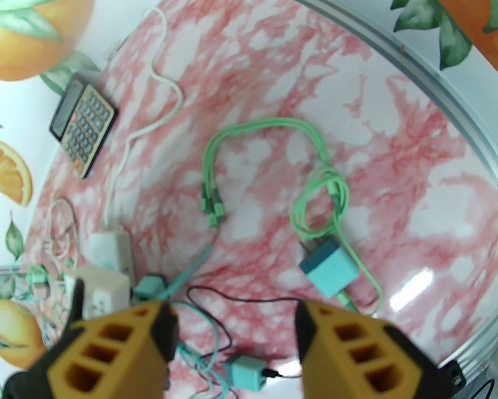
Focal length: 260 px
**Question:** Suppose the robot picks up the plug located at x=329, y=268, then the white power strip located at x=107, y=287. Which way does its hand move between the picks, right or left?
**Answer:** left

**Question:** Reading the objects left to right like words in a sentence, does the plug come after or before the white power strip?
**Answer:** after

